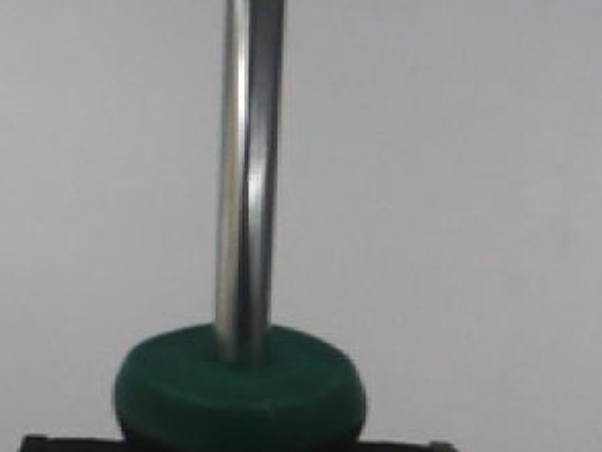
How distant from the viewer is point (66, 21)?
0.415 m

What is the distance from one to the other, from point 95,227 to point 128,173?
2.5 centimetres

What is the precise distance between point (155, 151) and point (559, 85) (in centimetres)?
15.9

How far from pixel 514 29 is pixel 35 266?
0.688ft

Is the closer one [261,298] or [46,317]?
[261,298]

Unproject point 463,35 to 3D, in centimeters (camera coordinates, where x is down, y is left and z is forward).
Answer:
(-7.6, -6.4, 41.4)

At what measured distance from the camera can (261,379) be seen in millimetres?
101

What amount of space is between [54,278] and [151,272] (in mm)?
36

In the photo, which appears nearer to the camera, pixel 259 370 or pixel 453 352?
pixel 259 370

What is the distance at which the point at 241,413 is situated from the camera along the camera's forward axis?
0.096 m

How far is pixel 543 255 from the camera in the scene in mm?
379

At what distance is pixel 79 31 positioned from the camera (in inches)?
16.28

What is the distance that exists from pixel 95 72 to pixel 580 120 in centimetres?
19.1

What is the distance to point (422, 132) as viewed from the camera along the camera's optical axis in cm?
39.7

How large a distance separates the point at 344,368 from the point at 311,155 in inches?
11.59

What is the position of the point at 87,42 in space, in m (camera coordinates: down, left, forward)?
(-0.075, 0.087, 0.412)

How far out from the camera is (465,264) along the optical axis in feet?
1.238

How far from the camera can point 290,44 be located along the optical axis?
411 millimetres

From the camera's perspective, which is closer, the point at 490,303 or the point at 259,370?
the point at 259,370

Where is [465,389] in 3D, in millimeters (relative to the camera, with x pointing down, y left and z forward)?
(57, -57, 359)

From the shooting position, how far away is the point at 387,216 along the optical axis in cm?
38.4
